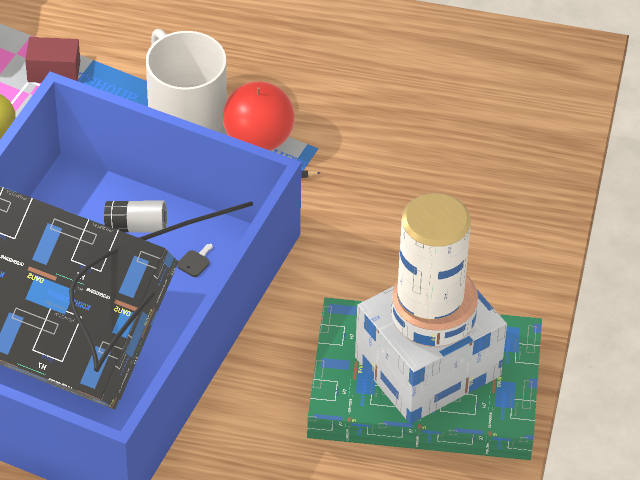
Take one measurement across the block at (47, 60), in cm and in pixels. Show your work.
True size ~ 6.1 cm
Opposite edges: (25, 60), (79, 60)
Size in pixels = 79 - 25 = 54 px
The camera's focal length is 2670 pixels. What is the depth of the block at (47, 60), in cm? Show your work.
Depth = focal length * true size / size in pixels = 2670 * 6.1 / 54 = 301.6 cm
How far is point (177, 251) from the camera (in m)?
2.872
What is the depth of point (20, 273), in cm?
272.6
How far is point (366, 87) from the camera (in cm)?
303.4
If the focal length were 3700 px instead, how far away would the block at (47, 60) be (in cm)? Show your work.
Depth = focal length * true size / size in pixels = 3700 * 6.1 / 54 = 418.0 cm
